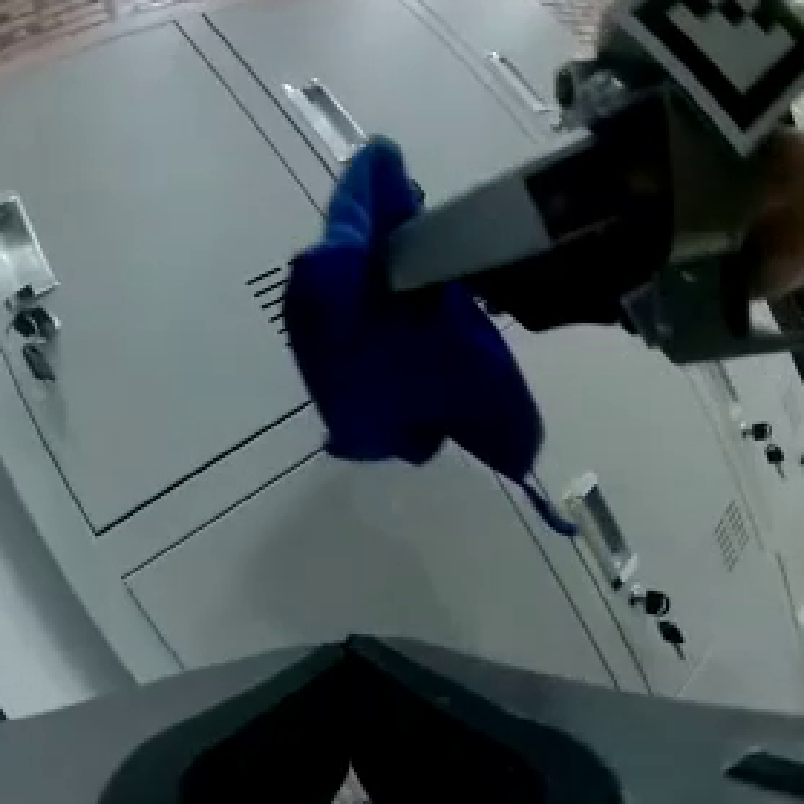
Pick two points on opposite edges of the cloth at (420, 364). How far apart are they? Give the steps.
Real size ≈ 8.7 cm
Opposite edges: (324, 416), (495, 325)
Apparent size = sqrt((495 - 324)^2 + (416 - 325)^2) = 194 px
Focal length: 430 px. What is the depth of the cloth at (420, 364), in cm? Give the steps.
Depth = focal length * real size / apparent size = 430 * 8.7 / 194 = 19.3 cm
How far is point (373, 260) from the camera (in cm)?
16.2
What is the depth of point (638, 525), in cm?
35.9
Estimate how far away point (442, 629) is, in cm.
29.3
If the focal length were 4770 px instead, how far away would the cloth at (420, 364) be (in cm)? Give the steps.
Depth = focal length * real size / apparent size = 4770 * 8.7 / 194 = 213.9 cm
